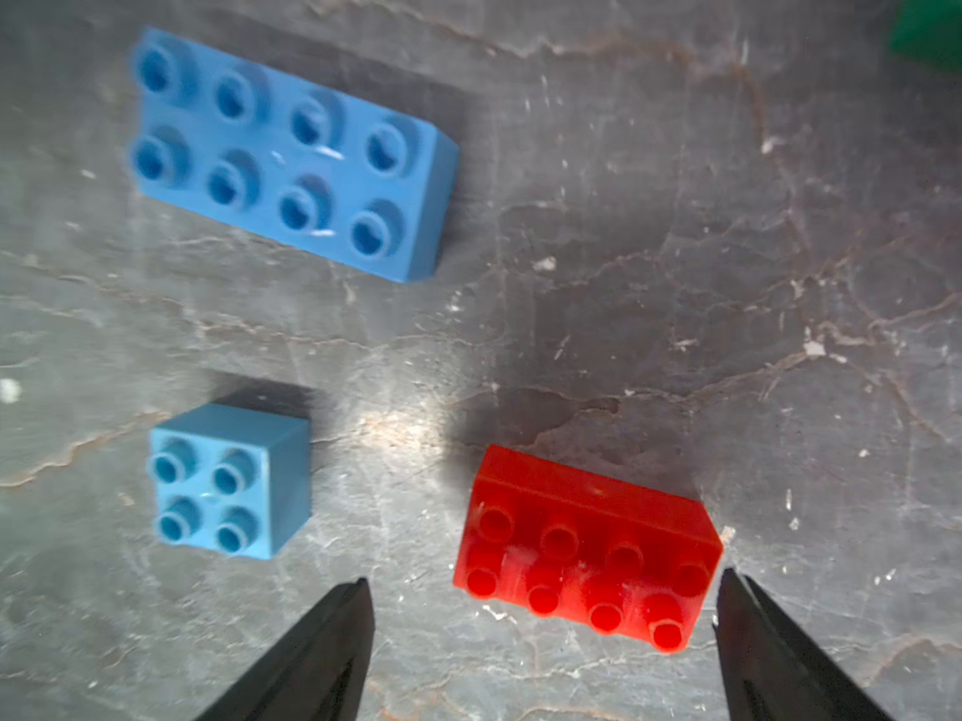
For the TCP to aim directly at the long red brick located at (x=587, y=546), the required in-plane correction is seven millimetres right and four millimetres up.
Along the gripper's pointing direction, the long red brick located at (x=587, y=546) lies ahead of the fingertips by sixteen millimetres.
